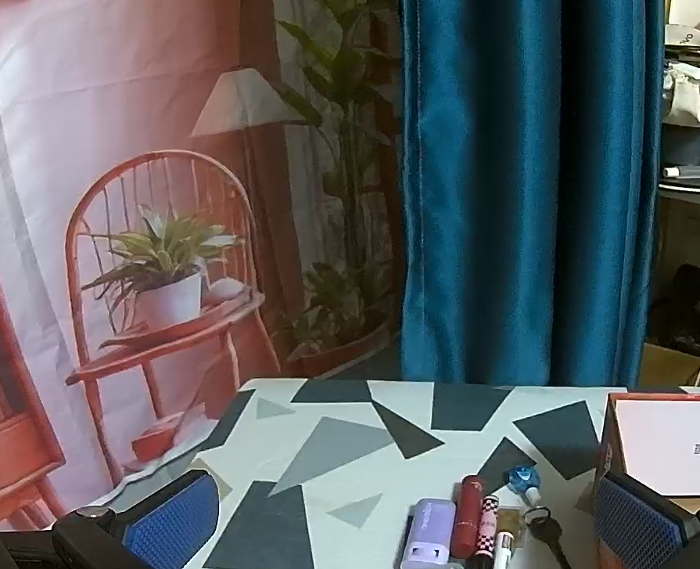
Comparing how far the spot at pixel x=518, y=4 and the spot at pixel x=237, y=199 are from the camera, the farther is the spot at pixel x=237, y=199.
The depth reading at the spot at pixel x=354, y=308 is 1453mm.
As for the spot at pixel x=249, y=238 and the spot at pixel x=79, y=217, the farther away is the spot at pixel x=249, y=238.
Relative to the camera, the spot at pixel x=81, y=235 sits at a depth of 940mm.
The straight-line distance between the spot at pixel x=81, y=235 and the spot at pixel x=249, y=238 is 368mm.
